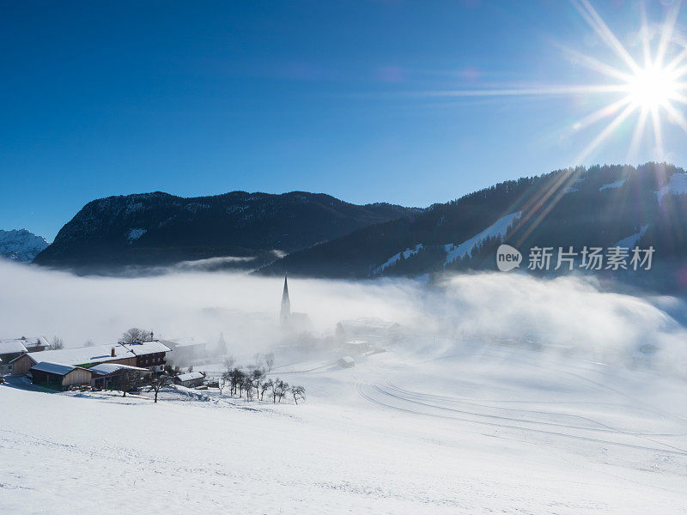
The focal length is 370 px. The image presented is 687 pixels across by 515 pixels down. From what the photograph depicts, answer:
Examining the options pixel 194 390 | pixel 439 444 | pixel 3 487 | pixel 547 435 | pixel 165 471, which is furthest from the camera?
pixel 194 390

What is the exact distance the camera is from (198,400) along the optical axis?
148 ft

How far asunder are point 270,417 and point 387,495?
944 inches

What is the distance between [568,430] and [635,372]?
4665 centimetres

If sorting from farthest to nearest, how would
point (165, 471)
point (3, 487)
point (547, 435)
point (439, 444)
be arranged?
point (547, 435), point (439, 444), point (165, 471), point (3, 487)

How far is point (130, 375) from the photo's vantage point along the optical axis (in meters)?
49.6

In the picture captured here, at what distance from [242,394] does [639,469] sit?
4637 centimetres

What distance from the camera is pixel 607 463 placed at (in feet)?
107

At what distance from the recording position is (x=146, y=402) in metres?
38.0

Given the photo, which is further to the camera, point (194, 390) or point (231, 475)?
point (194, 390)

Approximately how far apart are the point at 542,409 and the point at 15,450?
5644 cm

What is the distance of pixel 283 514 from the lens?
11094 millimetres

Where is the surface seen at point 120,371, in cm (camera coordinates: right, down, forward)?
(-3075, 1570, 5075)

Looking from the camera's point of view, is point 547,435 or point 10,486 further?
point 547,435

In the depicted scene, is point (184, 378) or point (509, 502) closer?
point (509, 502)

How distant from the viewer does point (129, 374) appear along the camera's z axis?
50125 mm

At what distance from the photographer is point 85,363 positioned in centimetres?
5072

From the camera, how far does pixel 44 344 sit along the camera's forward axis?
72.6 meters

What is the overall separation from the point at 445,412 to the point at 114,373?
149 feet

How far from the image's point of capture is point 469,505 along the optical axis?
14109mm

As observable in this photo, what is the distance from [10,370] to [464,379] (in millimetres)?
72550

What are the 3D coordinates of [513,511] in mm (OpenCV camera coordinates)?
(6427, 9648, 13938)

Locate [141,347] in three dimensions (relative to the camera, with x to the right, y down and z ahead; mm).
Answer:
(-34468, 15295, 62688)
